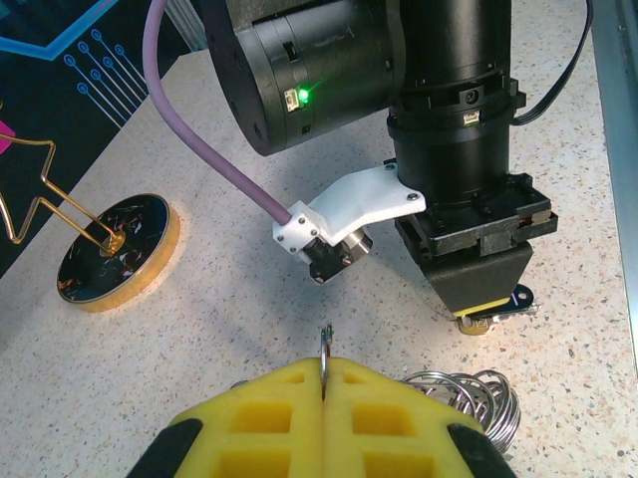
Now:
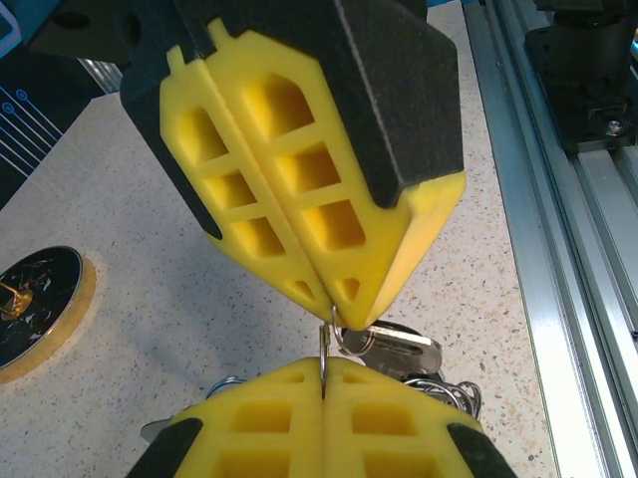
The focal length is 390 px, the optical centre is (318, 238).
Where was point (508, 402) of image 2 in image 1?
[599, 393]
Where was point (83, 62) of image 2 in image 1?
[173, 19]
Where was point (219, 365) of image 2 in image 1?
[294, 320]
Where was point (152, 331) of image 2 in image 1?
[230, 280]
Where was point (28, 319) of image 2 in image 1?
[121, 257]
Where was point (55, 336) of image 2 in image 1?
[144, 275]
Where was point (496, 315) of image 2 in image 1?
[593, 302]
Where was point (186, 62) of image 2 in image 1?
moved
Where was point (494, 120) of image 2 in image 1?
[610, 92]
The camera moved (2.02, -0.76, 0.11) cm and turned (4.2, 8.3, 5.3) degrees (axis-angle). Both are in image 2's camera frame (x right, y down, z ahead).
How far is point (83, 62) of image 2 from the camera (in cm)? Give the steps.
In image 1: (173, 19)
Lens distortion: small
With the camera's turn undone = (173, 19) rotated by (-4.2, -8.3, -5.3) degrees = (92, 59)
Disparity in x = 92 - 83 = 9 px, too small to triangulate
Depth: about 74.9 cm
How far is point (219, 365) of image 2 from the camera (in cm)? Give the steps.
In image 1: (294, 320)
Lens distortion: small
With the camera's turn undone = (294, 320) rotated by (-4.2, -8.3, -5.3) degrees = (245, 357)
Disparity in x = 245 - 219 = 26 px
Pixels from centre = 245 - 318 = -73 px
Depth = (focal length * move right - pixels from centre * move ahead) / disparity = (390 * 2.02 - (-73) * 0.11) / 26 = (787.8 - (-8.03)) / 26 = 795.83 / 26 = 30.6 cm
